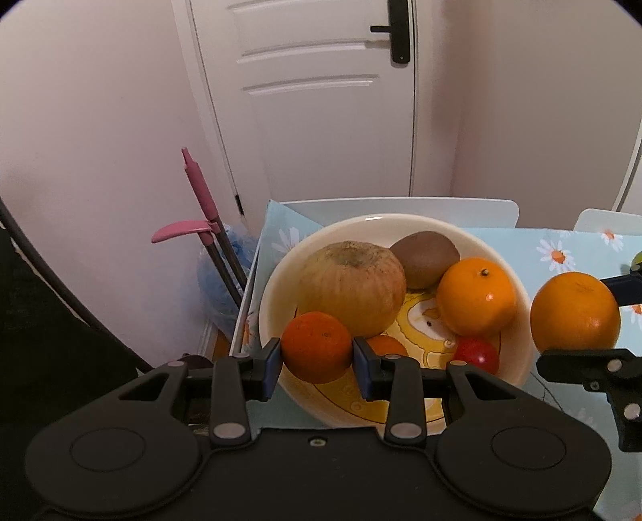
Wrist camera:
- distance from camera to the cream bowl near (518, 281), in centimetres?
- 20.0 centimetres.
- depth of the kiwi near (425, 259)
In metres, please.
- 0.225 metres.
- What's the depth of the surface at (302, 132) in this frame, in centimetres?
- 106.5 centimetres.
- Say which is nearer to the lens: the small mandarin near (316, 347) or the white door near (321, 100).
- The small mandarin.
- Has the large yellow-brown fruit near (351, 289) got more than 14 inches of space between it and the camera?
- No.
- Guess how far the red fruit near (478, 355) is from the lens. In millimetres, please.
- 169 millimetres.
